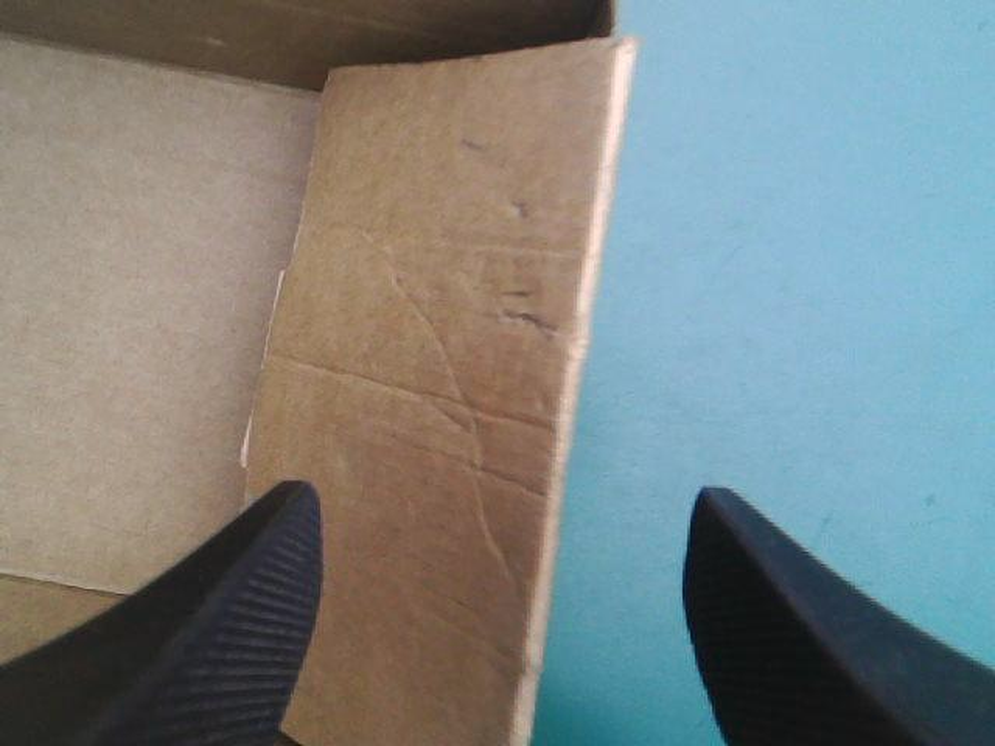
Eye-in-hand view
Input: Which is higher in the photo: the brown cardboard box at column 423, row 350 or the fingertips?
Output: The brown cardboard box at column 423, row 350.
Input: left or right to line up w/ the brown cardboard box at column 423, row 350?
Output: Left.
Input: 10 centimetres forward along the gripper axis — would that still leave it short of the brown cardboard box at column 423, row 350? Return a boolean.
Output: False
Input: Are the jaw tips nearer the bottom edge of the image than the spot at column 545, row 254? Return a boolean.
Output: True.
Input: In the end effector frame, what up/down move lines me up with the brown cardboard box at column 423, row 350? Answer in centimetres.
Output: Up by 0.7 centimetres.
